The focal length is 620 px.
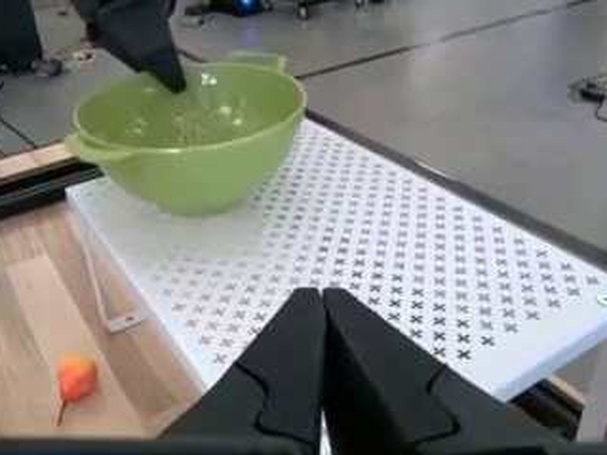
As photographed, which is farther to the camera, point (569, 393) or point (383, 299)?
point (569, 393)

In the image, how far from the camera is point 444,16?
4.389 meters

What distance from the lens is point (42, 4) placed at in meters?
4.928

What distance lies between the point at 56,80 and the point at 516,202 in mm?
2825

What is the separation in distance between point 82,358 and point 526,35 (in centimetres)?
407.2

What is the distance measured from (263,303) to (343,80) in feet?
10.579

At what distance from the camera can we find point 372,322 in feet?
0.298

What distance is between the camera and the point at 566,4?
177.95 inches

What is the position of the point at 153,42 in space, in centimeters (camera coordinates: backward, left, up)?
(-43.3, 10.8, 13.2)

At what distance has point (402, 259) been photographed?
1.207 feet

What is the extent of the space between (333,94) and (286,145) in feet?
9.692

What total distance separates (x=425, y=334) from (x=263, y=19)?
452.1 cm

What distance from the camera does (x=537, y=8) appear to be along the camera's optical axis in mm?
4461

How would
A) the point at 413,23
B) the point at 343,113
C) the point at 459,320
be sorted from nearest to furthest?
the point at 459,320
the point at 343,113
the point at 413,23

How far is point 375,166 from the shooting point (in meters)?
0.472

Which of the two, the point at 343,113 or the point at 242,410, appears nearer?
the point at 242,410

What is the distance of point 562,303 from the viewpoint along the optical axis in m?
0.330

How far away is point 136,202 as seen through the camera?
43.7 cm

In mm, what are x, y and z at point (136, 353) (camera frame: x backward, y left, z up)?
(-504, 138, -103)

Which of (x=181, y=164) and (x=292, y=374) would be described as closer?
(x=292, y=374)

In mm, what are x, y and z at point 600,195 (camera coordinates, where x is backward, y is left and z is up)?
(-2314, -1073, 119)

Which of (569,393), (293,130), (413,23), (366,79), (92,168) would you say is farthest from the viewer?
(413,23)

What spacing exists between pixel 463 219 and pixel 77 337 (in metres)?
0.332
